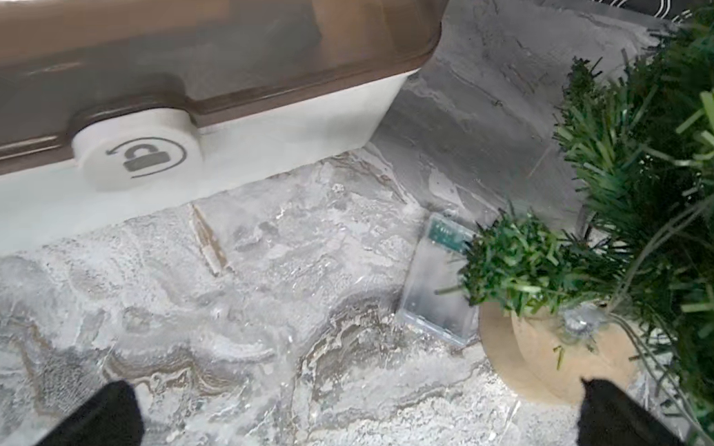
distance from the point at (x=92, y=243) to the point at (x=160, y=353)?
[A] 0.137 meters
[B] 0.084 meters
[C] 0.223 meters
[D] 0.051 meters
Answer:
B
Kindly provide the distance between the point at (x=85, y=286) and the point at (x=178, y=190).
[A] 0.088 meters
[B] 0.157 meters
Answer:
A
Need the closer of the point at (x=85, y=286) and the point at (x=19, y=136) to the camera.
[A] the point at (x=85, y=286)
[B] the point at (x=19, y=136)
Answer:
B
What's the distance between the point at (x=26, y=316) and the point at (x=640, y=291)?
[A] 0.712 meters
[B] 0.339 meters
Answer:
B
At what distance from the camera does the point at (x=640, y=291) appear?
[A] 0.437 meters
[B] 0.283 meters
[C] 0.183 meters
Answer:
C
